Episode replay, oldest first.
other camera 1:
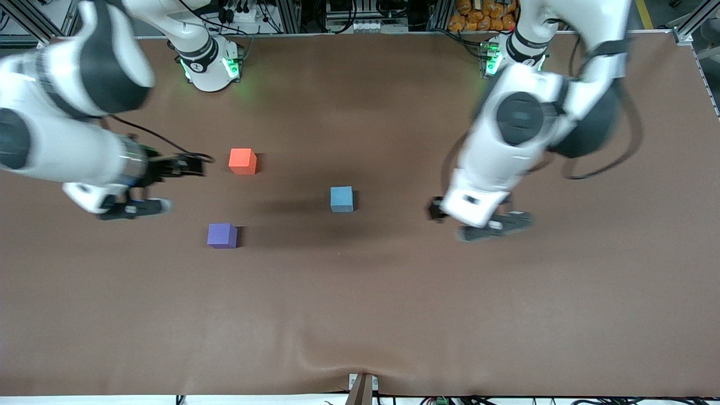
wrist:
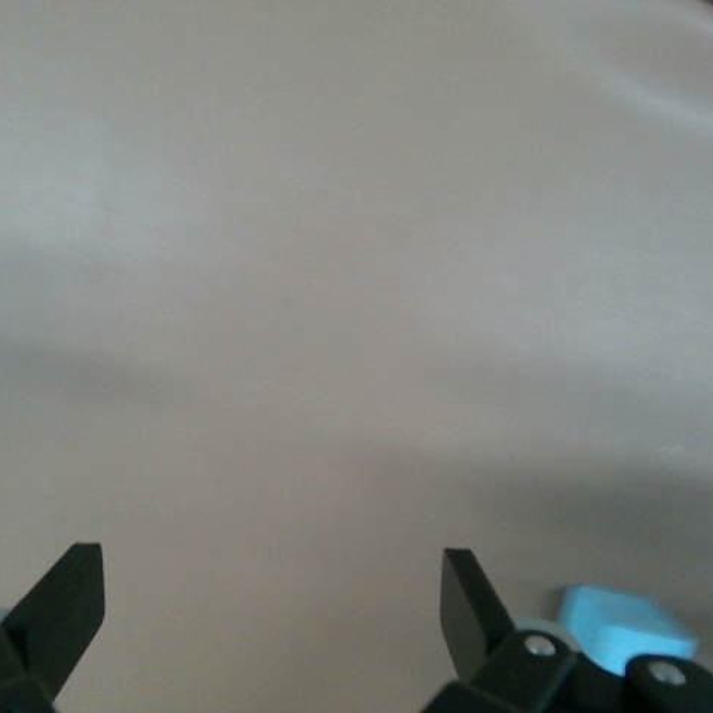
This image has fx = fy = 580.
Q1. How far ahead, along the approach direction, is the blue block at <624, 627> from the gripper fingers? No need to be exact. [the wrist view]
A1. 23 centimeters

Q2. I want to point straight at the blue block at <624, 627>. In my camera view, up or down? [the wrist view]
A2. Down

